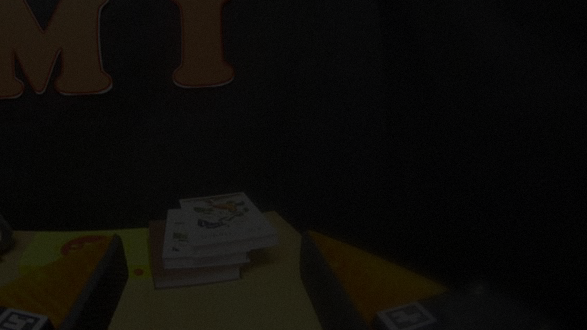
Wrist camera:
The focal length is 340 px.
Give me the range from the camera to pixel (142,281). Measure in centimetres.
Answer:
55.2 centimetres.
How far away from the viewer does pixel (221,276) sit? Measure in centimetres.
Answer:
57.6 centimetres.
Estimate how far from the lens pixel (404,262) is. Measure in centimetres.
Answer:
102.4 centimetres.
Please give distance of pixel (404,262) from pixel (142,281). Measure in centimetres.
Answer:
78.4 centimetres.
